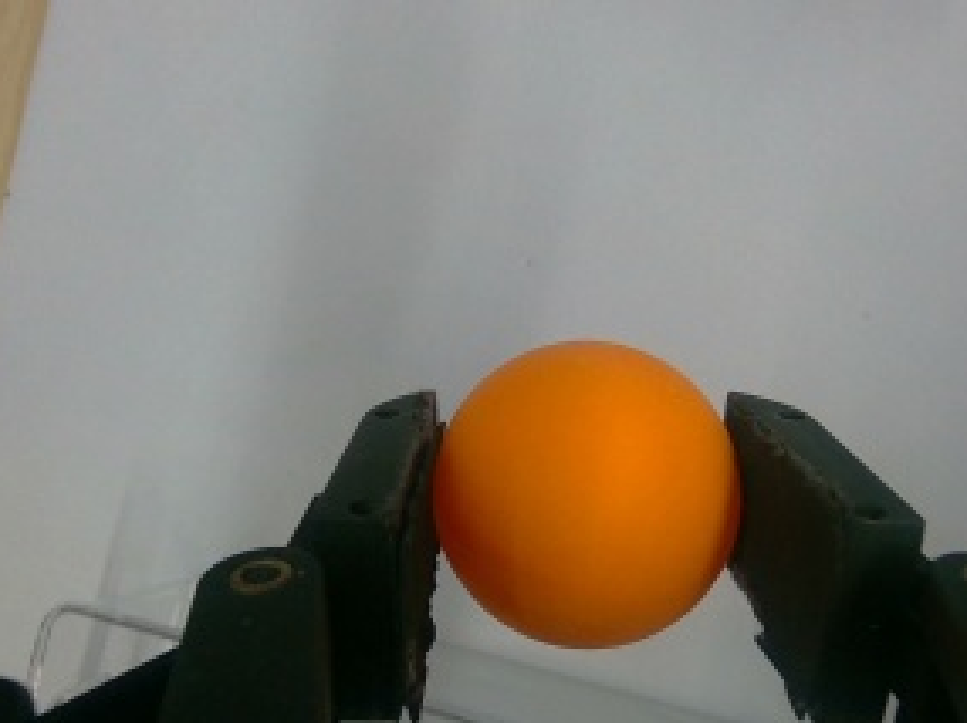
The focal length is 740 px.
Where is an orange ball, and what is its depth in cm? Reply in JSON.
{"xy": [583, 478], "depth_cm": 7.6}
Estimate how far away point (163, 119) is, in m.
0.33
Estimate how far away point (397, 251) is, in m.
0.30
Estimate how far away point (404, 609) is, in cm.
7.2
